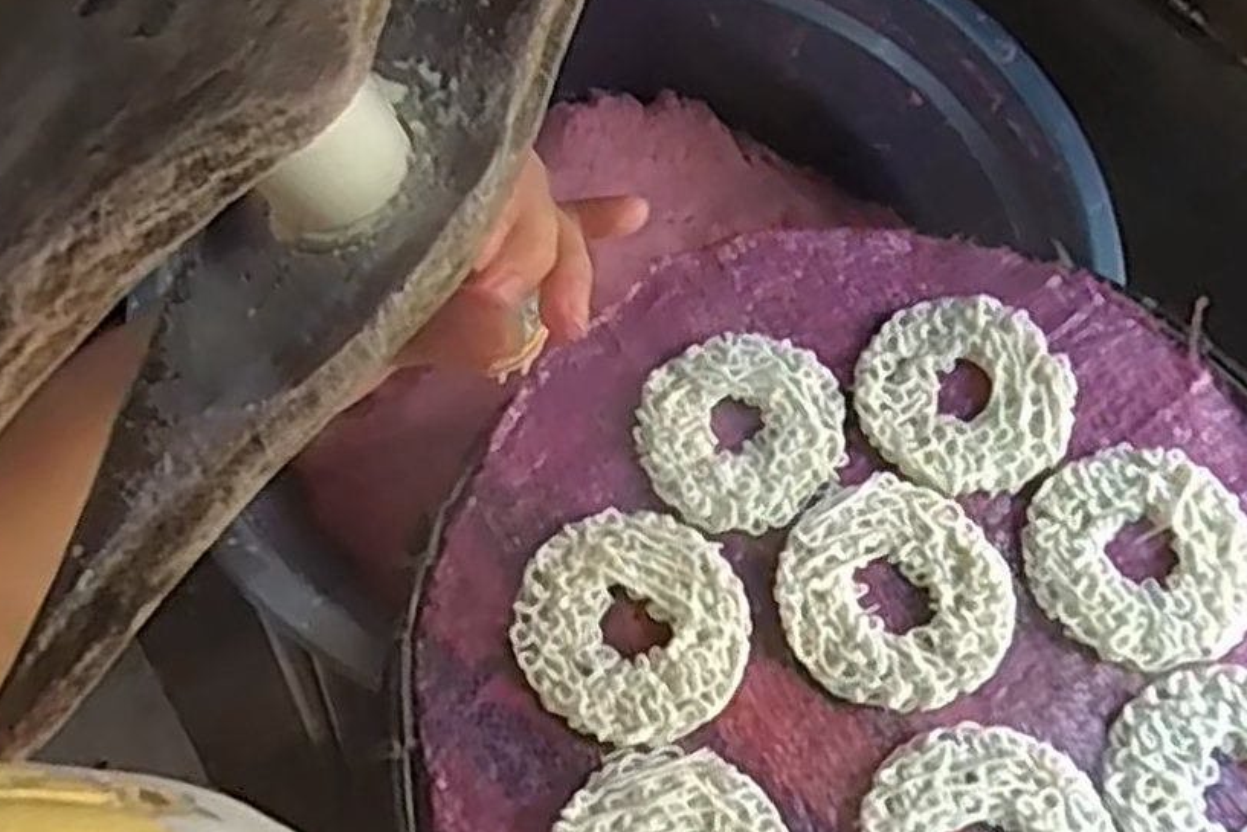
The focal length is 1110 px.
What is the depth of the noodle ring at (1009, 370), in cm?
42.9
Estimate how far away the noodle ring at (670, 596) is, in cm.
39.1
